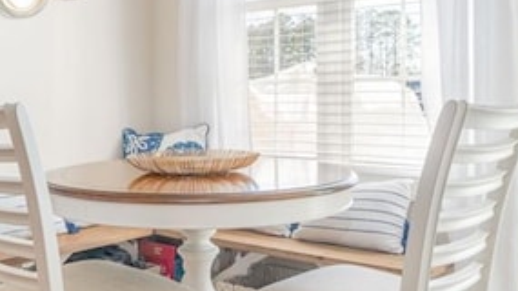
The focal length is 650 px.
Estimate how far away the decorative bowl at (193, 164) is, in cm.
174.9
